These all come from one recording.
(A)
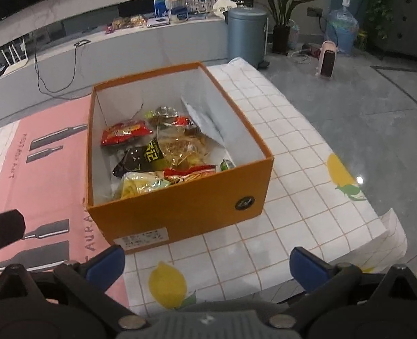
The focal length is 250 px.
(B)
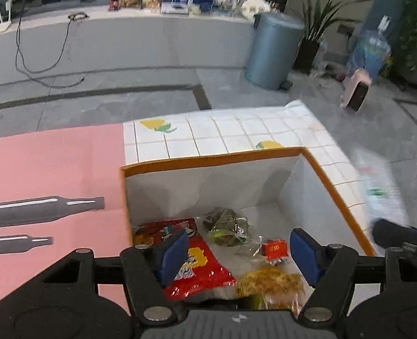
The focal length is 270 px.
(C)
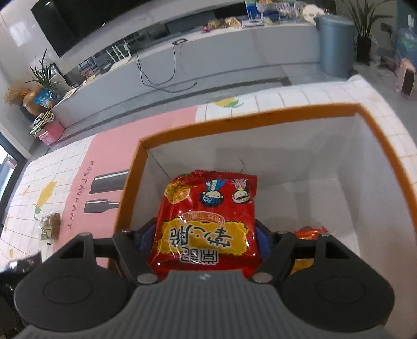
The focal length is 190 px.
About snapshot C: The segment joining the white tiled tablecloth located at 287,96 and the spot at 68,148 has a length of 0.596 meters.
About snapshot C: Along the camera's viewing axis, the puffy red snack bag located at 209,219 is 0.120 meters out.
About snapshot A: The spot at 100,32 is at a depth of 1.537 meters.
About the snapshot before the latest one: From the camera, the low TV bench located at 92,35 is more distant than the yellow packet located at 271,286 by 0.903 meters.
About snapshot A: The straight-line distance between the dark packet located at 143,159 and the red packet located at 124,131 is 0.083 meters.
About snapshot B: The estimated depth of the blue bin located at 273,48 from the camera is 1.285 meters.
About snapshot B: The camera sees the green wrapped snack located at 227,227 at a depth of 0.299 meters.
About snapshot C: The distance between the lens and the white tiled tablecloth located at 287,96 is 0.322 meters.
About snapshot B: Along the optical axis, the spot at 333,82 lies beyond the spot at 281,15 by 0.464 meters.
